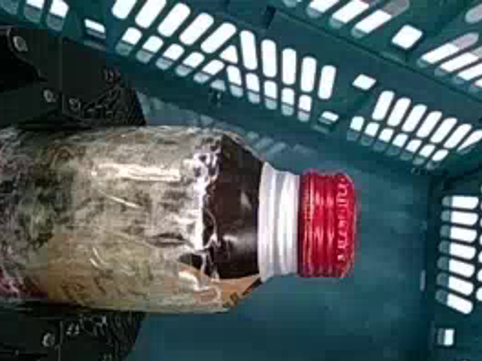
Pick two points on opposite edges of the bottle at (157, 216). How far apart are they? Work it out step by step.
Real size ~ 6.6 cm
Edge pixels: (157, 128), (157, 310)
Size in pixels = 310 - 128 = 182 px
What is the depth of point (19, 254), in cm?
13.7
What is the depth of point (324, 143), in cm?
33.3
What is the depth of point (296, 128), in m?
0.325
